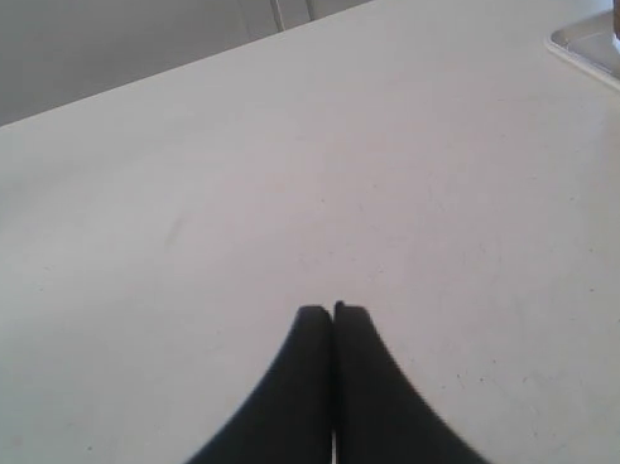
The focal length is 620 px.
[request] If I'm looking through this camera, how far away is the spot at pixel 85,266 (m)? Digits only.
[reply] 0.446
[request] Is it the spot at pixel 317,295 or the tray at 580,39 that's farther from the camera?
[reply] tray at 580,39
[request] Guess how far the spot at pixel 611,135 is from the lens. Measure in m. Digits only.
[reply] 0.427
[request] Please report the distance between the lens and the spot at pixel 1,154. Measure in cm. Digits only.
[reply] 65.3
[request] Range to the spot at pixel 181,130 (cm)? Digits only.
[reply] 60.3
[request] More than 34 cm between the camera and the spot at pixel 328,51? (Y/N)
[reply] Y
